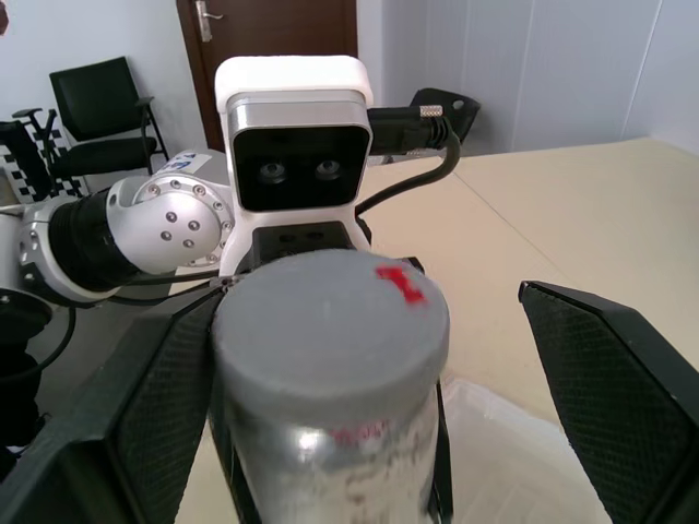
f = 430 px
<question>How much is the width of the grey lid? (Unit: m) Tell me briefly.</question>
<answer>Close to 0.04 m.</answer>
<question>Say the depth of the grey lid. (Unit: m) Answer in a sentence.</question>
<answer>It's roughly 0.08 m from the lens.</answer>
